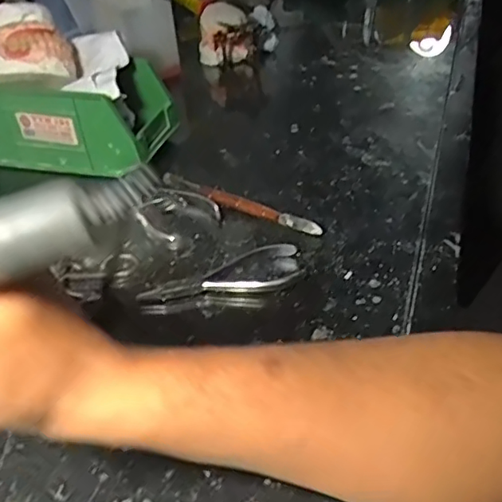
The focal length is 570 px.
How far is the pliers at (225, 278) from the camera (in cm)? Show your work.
Edges: (137, 300), (297, 260)
Actual size parallel to the image plane ≈ 12.9 cm
Apparent size = √((297 - 137)² + (300 - 260)²) = 165 px
Depth = focal length × actual size / apparent size = 570 × 12.9 / 165 = 44.6 cm
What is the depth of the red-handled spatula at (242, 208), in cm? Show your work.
Edges: (162, 178), (323, 232)
Actual size parallel to the image plane ≈ 15.5 cm
Apparent size = √((323 - 162)² + (232 - 178)²) = 170 px
Depth = focal length × actual size / apparent size = 570 × 15.5 / 170 = 52.0 cm
